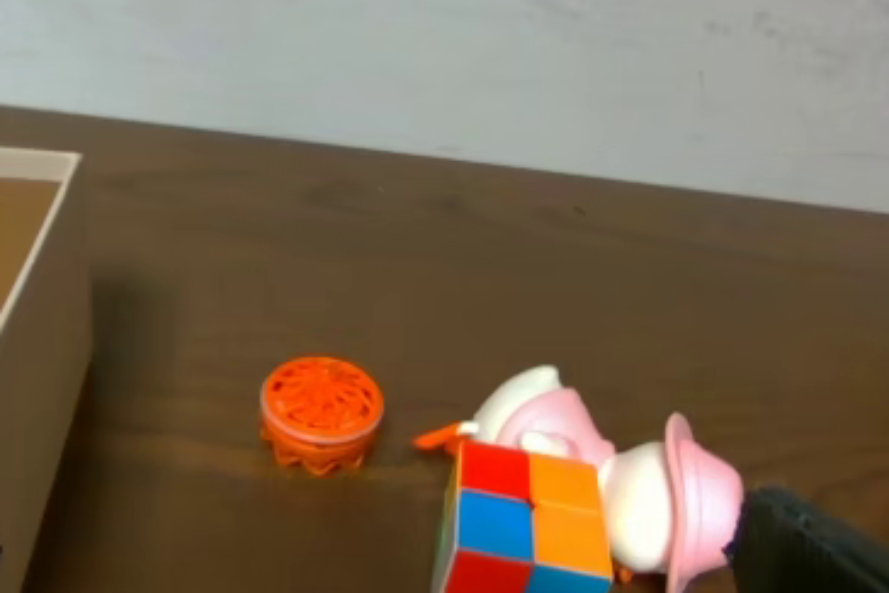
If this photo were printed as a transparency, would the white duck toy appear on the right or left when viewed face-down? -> Left.
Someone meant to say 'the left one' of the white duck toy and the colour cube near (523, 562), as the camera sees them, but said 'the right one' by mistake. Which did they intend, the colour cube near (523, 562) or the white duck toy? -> The colour cube.
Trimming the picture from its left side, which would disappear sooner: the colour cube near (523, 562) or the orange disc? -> The orange disc.
